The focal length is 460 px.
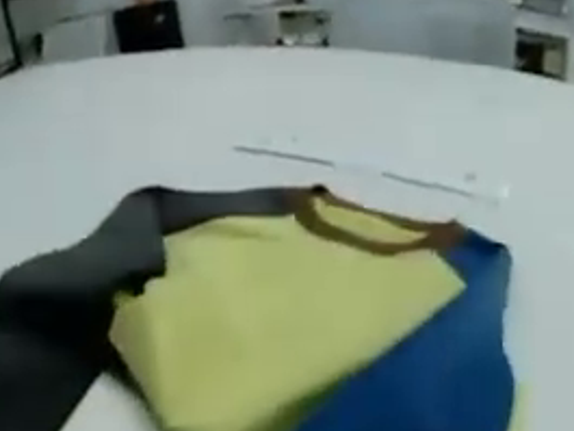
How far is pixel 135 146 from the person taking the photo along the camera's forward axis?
0.562 meters

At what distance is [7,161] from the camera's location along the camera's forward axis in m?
0.592

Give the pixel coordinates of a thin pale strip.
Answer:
(377, 170)

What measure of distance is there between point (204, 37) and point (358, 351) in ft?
10.130

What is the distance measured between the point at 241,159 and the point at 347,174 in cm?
11.9

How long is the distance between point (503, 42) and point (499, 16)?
6.2 centimetres

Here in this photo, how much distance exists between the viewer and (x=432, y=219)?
361 millimetres

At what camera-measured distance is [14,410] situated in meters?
0.207

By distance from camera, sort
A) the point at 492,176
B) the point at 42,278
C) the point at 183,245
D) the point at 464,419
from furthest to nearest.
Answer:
the point at 492,176 > the point at 183,245 > the point at 42,278 > the point at 464,419

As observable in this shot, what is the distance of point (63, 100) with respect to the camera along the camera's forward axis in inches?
34.55

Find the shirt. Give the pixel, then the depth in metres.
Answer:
(287, 336), 0.240 metres

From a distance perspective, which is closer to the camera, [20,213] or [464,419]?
[464,419]

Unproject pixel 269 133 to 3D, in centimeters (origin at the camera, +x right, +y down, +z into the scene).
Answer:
(-1.9, -10.0, 55.3)

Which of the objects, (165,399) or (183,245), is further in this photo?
(183,245)

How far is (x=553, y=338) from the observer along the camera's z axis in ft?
0.786

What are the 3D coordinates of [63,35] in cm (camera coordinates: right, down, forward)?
(-89.2, -78.6, 166.6)

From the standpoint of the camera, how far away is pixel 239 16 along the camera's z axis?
2815 millimetres

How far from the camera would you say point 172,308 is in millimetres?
219

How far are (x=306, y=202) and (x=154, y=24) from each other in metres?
2.679
